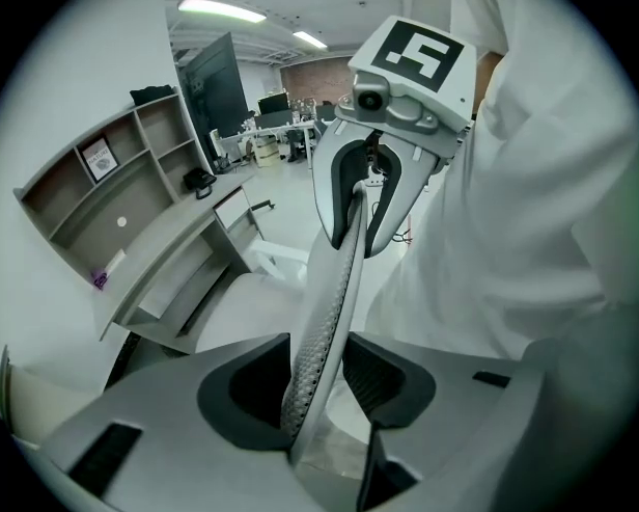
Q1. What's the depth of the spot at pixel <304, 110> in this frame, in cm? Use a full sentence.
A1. The spot at pixel <304, 110> appears at a camera distance of 197.0 cm.

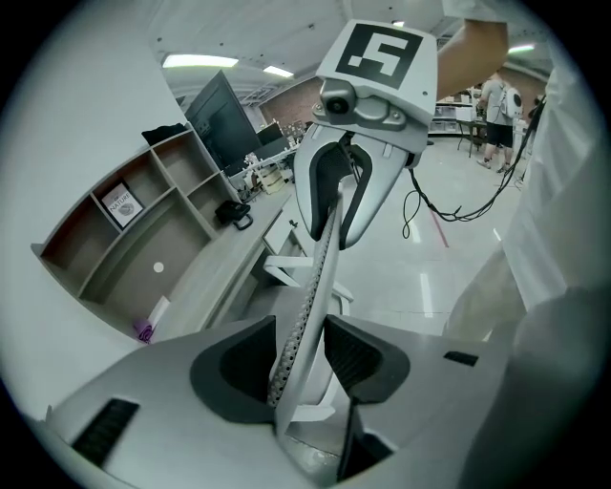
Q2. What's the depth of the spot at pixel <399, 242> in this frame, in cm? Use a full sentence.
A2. The spot at pixel <399, 242> appears at a camera distance of 107.9 cm.

